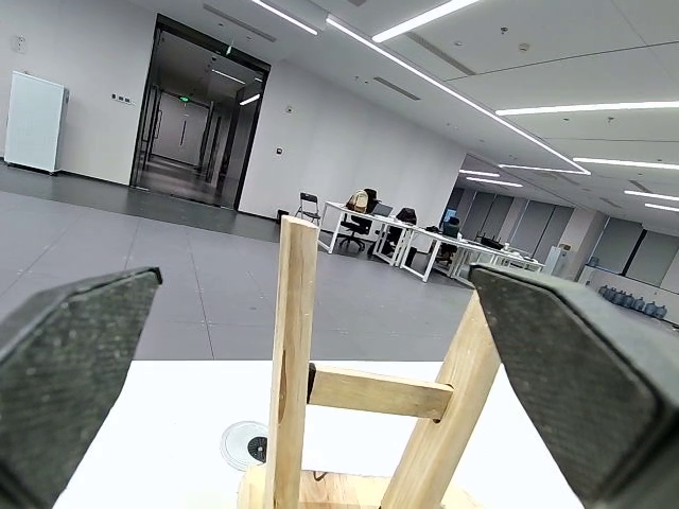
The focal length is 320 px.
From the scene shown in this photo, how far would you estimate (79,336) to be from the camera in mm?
63

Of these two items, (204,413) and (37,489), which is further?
(204,413)

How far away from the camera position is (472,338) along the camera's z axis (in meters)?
0.239

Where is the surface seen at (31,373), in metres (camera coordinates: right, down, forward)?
(-0.049, 0.018, 0.052)

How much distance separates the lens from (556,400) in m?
0.063

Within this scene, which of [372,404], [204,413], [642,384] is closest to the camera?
[642,384]

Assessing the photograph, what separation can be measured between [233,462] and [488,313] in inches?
11.81

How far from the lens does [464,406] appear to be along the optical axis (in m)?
0.229

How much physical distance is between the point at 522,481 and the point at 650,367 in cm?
46.1

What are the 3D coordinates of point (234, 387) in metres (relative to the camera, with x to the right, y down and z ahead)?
(-0.121, 0.153, 0.397)

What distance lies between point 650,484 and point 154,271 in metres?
0.113

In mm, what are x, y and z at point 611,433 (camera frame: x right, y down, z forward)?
(44, 27, 51)

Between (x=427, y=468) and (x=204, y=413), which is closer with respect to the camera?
(x=427, y=468)

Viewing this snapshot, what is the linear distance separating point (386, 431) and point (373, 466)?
6.9 centimetres

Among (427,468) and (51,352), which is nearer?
(51,352)

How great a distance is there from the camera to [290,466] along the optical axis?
7.68 inches

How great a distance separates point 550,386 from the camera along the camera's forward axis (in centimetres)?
6.5

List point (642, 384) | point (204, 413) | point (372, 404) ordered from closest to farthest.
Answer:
point (642, 384) → point (372, 404) → point (204, 413)

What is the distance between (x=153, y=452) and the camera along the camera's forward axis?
285 millimetres

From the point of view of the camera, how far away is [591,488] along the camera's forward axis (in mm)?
55

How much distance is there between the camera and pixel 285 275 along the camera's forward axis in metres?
0.175

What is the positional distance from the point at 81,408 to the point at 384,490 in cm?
30.8

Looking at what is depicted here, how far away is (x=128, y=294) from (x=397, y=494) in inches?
10.70
